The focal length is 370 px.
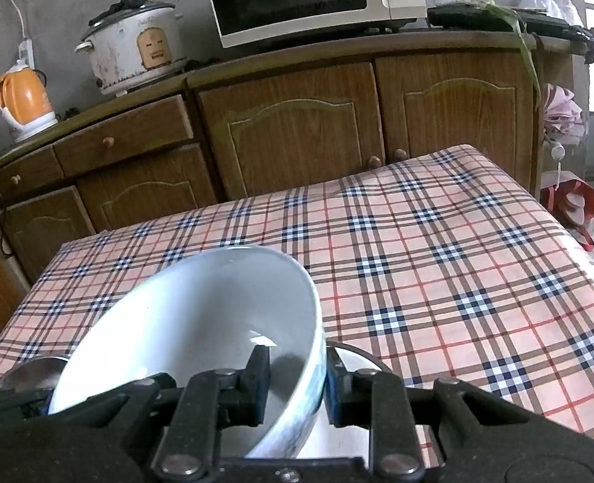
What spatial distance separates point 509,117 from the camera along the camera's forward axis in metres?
0.703

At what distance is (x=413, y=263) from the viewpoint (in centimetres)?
45.1

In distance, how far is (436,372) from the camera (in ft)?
1.022

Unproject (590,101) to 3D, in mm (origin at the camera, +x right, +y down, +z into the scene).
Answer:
(1272, -632, 1169)

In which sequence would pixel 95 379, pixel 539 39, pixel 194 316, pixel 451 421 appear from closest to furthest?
pixel 451 421 < pixel 95 379 < pixel 194 316 < pixel 539 39

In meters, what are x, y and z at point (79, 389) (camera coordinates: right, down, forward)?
(-0.093, 0.062, 0.131)

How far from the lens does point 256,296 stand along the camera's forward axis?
0.159 metres

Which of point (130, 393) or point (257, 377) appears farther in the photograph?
point (257, 377)

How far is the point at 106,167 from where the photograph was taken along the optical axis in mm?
822

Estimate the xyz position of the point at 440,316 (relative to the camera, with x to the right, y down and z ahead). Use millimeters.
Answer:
(151, 77, 368)

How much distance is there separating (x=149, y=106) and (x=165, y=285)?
2.242 feet

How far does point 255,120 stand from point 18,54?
118.2cm

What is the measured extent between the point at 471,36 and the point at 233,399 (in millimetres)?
796

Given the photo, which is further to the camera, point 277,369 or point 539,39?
point 539,39

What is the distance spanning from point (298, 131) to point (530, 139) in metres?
0.539

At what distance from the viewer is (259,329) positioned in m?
0.161

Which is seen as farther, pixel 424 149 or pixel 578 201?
pixel 578 201

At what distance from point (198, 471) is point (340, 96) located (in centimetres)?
75.5

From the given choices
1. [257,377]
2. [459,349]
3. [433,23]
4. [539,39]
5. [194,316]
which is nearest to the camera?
[257,377]

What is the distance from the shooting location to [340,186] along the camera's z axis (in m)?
0.681

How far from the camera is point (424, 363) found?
0.324m

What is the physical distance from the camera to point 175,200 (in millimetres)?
869

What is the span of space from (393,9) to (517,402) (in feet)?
2.484
